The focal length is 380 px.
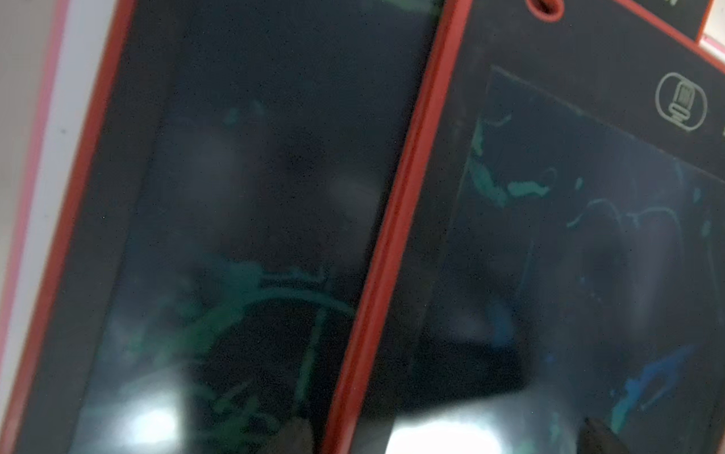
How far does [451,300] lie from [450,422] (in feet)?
0.104

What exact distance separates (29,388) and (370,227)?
74mm

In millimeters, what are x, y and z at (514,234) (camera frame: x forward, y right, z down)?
(96, 40, 2)

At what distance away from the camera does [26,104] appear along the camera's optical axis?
0.103 m

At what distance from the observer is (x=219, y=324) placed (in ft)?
0.307

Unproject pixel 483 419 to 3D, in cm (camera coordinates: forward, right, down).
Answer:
(10.1, 3.4, 5.0)

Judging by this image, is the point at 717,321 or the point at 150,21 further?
the point at 717,321

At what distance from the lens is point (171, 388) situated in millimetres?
94

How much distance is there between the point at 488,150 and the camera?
0.298ft

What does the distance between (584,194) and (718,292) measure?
7.0 centimetres

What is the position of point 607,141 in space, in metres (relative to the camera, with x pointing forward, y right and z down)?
(0.096, 0.068, -0.022)

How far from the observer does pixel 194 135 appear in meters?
0.088

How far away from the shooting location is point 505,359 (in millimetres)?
100

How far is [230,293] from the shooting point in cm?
9.3

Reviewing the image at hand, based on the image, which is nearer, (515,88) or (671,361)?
(515,88)

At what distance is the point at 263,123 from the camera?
0.090m

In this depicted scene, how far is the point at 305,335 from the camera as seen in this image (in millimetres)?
97

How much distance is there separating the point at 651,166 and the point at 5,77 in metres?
0.163

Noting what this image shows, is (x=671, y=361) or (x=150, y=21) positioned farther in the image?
(x=671, y=361)

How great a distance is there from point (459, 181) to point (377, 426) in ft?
0.194

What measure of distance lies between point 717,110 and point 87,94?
172 mm
